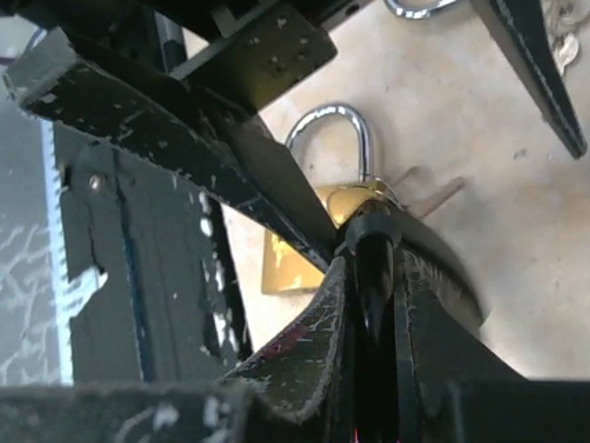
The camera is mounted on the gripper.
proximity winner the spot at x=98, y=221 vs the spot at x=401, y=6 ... spot at x=401, y=6
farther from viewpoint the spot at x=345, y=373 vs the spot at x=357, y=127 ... spot at x=357, y=127
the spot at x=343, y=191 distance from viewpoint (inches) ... 12
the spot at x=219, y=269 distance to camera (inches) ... 14
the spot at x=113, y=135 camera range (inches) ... 6
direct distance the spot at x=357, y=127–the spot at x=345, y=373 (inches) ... 9
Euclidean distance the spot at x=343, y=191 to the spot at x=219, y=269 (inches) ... 4
